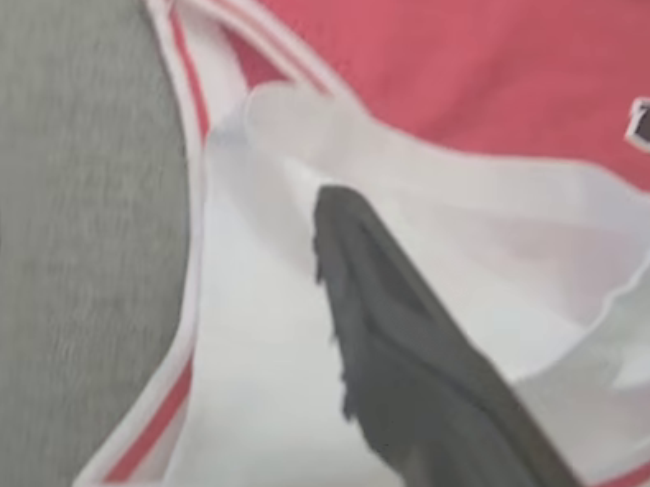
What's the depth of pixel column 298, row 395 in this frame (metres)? Somewhere near 0.169 m.
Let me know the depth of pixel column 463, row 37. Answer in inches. Somewhere near 10.3 in.
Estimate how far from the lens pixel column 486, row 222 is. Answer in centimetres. Pixel column 486, row 222 sits about 21.3 cm away.
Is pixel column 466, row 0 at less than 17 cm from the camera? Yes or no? No
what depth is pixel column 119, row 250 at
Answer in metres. 0.187 m or so.
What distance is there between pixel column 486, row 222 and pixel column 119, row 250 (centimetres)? Somewhere around 9.1 cm.
